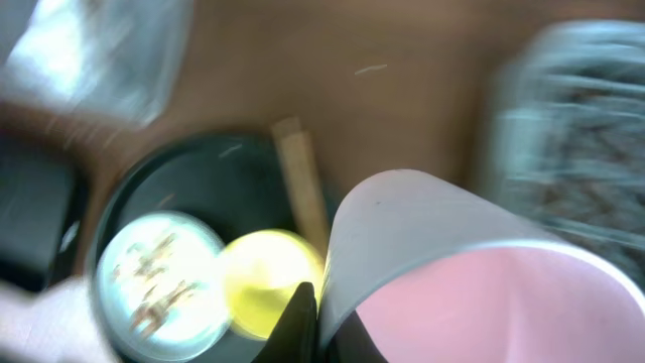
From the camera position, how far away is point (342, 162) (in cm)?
39.3

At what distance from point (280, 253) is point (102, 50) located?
335 millimetres

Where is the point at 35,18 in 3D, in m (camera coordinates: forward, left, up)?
(0.405, 0.354, 0.202)

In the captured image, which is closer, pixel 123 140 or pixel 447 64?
pixel 447 64

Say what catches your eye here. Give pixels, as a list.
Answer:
- small pink cup (474, 282)

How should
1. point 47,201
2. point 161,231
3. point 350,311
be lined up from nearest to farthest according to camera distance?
point 350,311 → point 161,231 → point 47,201

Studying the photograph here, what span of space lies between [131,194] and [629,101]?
58.0cm

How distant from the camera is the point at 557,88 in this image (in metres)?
0.330

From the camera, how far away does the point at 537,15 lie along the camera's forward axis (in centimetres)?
35.8

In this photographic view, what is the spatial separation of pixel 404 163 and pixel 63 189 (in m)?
0.460

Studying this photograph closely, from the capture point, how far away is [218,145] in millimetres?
415

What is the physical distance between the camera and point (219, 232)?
41.6cm

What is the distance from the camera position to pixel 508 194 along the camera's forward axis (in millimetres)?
324

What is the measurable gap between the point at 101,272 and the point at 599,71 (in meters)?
0.612

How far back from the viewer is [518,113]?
1.068ft

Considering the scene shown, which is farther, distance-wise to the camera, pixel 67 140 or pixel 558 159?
pixel 67 140

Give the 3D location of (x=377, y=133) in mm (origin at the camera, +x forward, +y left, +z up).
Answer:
(387, -68, 55)

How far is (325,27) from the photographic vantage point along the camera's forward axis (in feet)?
1.305
